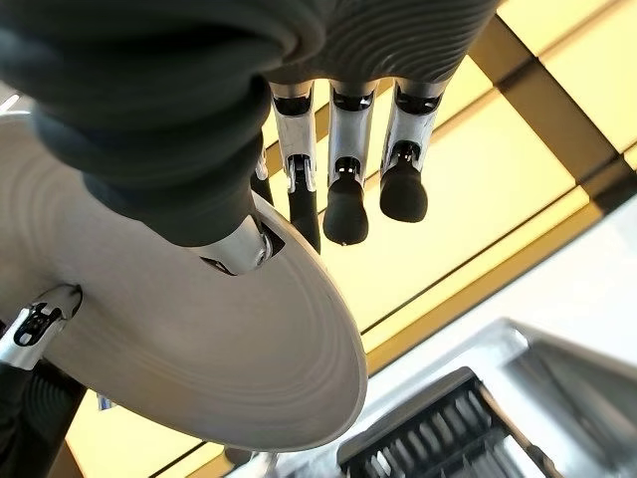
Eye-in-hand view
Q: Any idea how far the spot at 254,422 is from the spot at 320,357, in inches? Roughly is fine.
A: About 3 in.
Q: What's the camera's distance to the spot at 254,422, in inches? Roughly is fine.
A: About 8 in.
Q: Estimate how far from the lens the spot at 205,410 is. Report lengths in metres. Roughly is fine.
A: About 0.22 m.
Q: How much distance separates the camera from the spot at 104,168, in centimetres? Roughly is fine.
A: About 5 cm.
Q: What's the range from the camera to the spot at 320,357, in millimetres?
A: About 168 mm.
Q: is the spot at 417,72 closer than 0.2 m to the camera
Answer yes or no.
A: Yes.
